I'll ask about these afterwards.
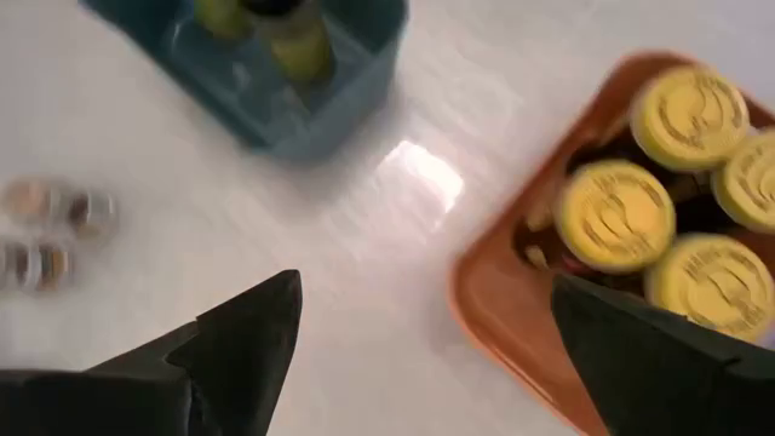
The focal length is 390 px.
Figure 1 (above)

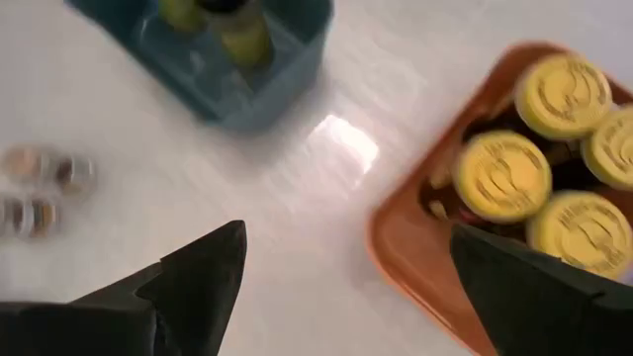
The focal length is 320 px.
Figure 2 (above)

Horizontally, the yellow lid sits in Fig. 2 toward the right.
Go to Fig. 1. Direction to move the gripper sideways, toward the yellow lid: right.
